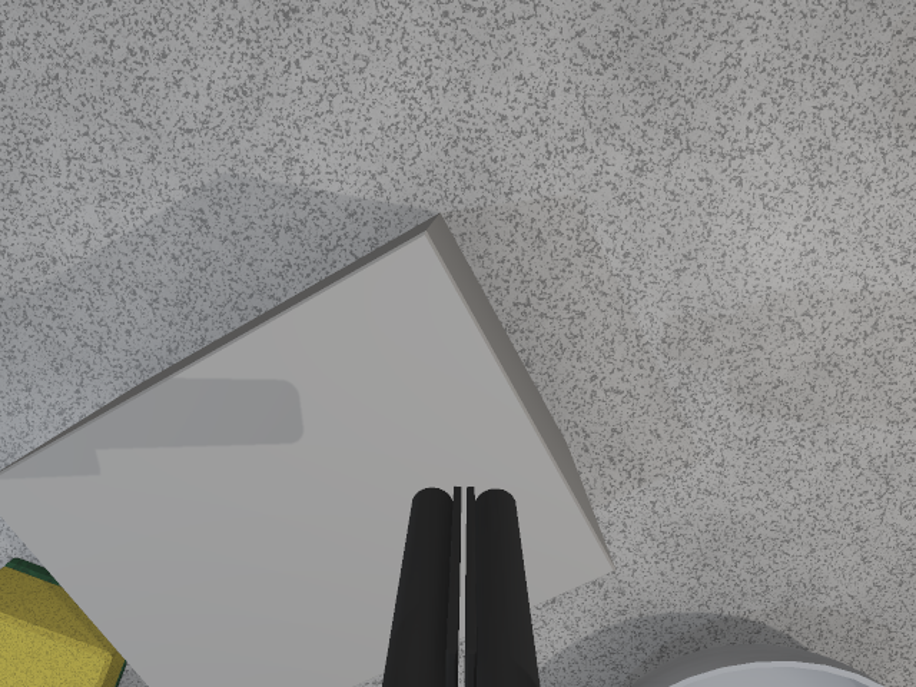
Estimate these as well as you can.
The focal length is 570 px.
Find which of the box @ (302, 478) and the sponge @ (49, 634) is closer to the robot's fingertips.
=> My pick is the box.
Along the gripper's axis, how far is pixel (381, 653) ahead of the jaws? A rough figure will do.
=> 5cm forward.
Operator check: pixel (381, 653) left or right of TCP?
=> From what I can see, left.
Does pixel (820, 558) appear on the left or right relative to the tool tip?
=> For pixel (820, 558), it's right.
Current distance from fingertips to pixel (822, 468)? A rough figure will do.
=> About 22cm from pixel (822, 468).
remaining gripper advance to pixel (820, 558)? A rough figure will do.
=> 13cm more.
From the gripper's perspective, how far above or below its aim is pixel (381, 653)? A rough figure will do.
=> Move 8cm down.
